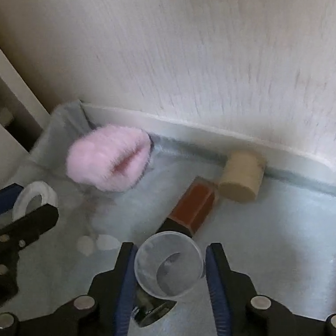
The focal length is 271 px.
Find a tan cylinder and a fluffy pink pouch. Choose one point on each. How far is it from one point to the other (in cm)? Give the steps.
Tan cylinder: at (242, 171), depth ≈ 20.6 cm
Fluffy pink pouch: at (108, 164), depth ≈ 21.2 cm
Difference in the image plane ≈ 10.6 cm
Depth difference = 21.2 − 20.6 = 0.6 cm
Total distance = √(difference in the image plane² + depth difference²) = √(10.6² + 0.6²) = 10.6 cm
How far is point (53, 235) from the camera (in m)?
0.24
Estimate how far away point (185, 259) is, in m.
0.14
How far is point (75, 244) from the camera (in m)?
0.23
